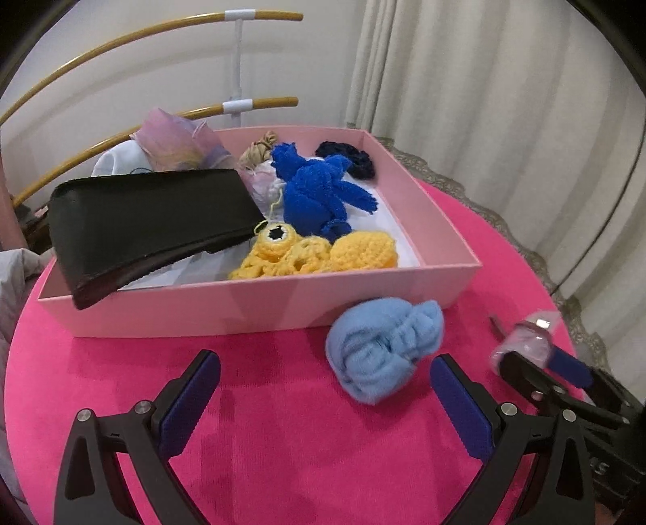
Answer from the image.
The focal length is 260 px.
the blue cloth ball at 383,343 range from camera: 12 cm
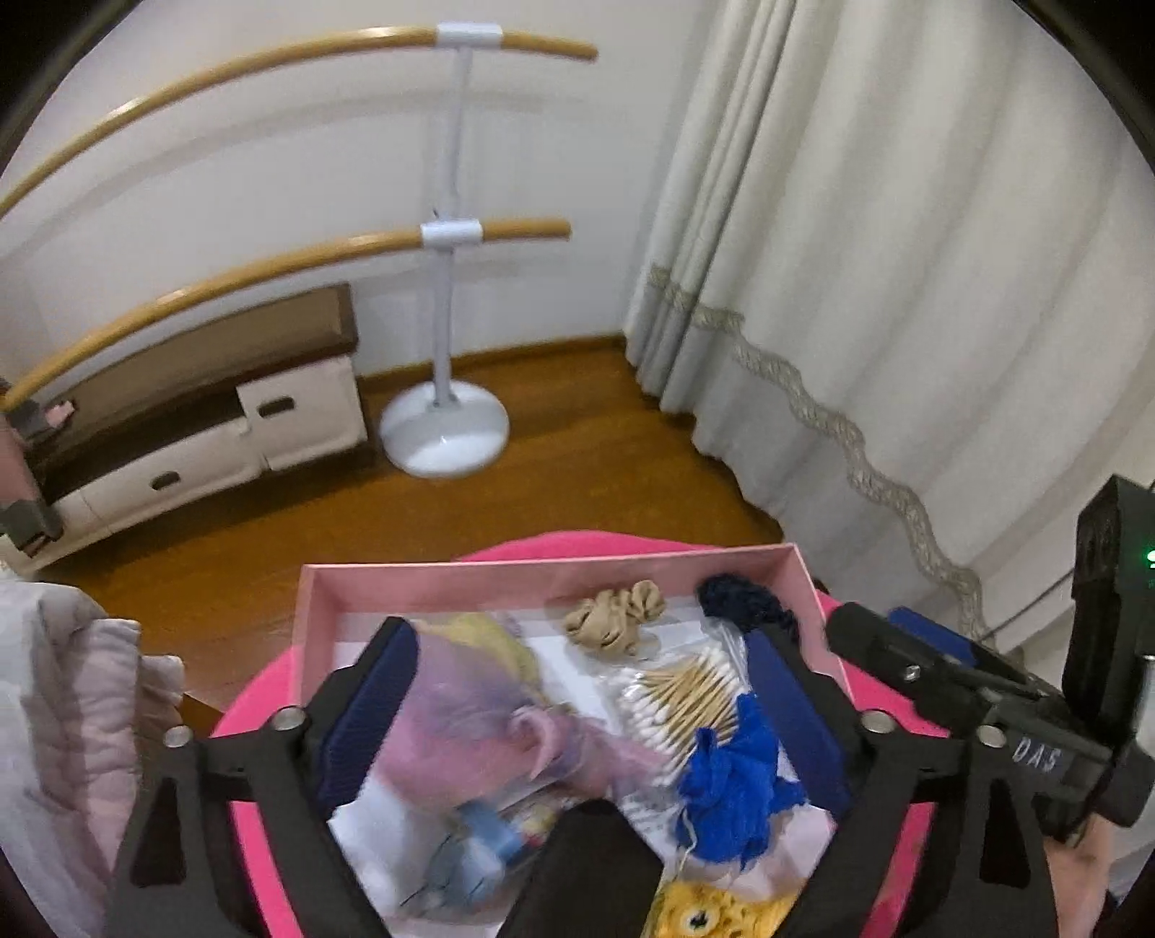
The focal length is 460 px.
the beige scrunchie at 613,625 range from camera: 29 cm
